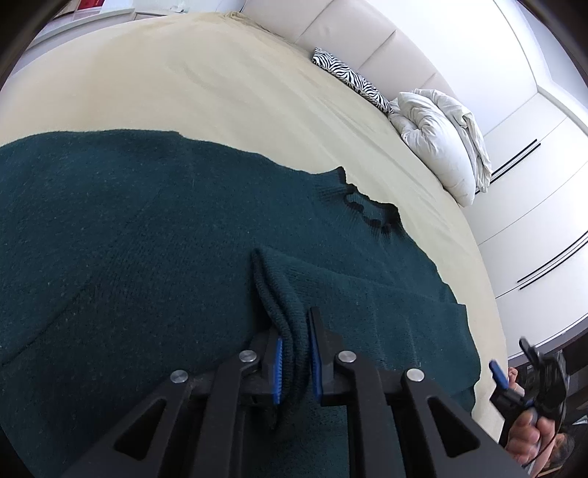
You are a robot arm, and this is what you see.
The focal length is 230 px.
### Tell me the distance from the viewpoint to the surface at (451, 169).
It's about 86 cm away.

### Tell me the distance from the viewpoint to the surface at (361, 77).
It's about 99 cm away.

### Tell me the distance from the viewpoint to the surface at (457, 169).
It's about 86 cm away.

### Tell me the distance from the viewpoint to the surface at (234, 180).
It's about 15 cm away.

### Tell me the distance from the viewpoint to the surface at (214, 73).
It's about 18 cm away.

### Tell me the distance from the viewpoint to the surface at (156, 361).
It's about 8 cm away.

